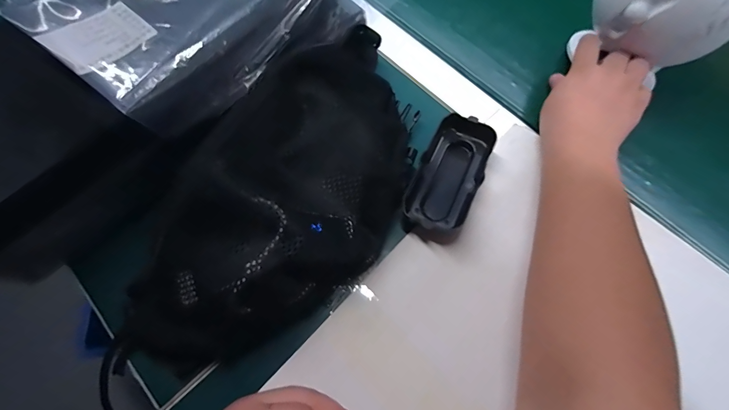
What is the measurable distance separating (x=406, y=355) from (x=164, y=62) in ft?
0.899

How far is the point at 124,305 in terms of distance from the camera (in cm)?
27.3

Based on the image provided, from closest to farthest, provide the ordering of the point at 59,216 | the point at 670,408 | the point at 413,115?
the point at 670,408
the point at 59,216
the point at 413,115

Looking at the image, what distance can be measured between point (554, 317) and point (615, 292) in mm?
37

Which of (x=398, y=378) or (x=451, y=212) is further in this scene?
(x=451, y=212)

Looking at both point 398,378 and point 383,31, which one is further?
point 383,31

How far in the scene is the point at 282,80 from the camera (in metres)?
0.266

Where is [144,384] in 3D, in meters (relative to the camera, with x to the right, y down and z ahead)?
(-0.163, 0.133, 0.268)

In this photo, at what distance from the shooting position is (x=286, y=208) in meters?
0.268

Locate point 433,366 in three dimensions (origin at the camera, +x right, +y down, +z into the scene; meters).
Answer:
(0.052, 0.122, 0.274)

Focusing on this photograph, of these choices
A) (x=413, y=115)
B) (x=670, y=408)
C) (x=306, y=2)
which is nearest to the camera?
(x=670, y=408)

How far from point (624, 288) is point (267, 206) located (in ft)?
0.763

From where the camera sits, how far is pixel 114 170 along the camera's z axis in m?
0.261

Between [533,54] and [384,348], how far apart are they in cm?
34.3

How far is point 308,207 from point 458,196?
0.131 metres

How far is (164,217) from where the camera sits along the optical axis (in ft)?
0.805

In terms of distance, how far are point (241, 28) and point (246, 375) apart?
0.256m

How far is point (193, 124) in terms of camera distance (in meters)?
0.281

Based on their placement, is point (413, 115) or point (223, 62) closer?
point (223, 62)

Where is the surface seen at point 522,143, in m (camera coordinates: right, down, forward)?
(0.149, -0.058, 0.341)

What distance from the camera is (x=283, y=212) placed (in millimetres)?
267

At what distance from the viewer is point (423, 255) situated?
0.300 m

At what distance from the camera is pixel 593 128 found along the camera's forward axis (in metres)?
0.281
